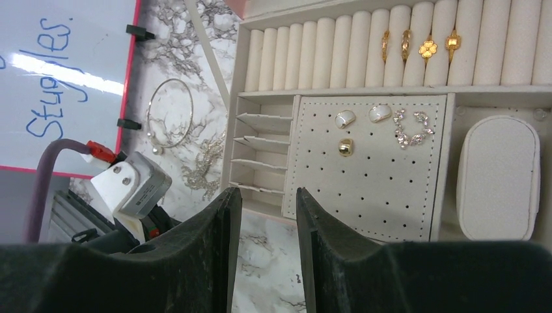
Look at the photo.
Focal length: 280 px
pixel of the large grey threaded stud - can't see any large grey threaded stud
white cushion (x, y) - 497,177
